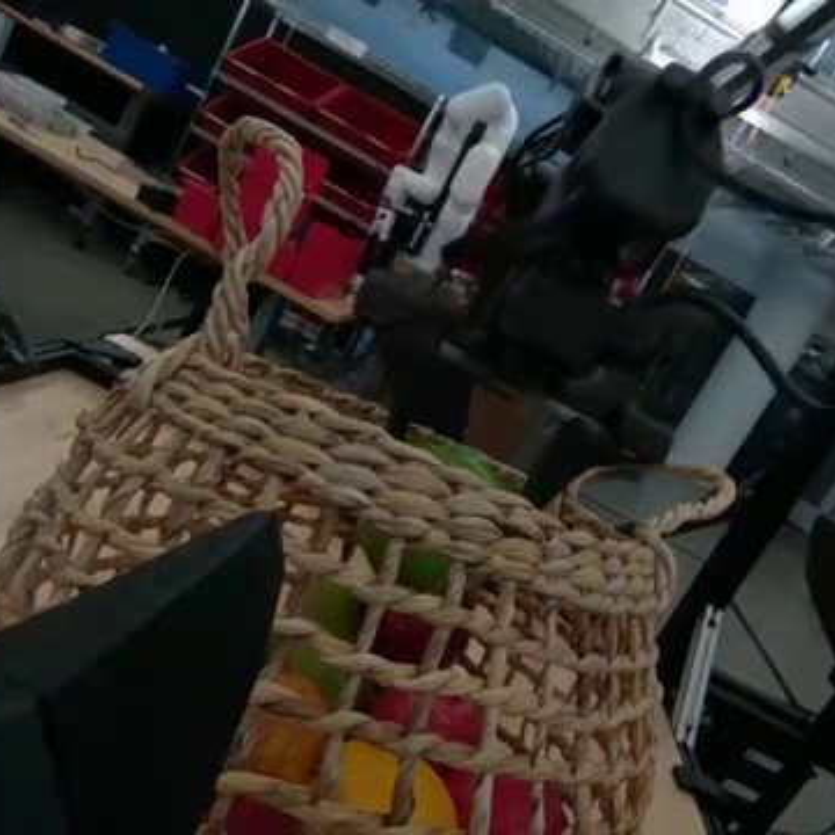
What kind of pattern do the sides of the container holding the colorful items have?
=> An open, grid-like weave
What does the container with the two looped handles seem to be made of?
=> It seems to be made of twisted natural plant fiber, such as seagrass or rope-like straw.
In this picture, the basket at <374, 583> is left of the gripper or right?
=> left
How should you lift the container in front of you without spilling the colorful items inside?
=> Grip both looped handles and lift it slowly while keeping it level.
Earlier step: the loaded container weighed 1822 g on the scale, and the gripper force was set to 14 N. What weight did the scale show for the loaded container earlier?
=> The scale showed 1822 g.
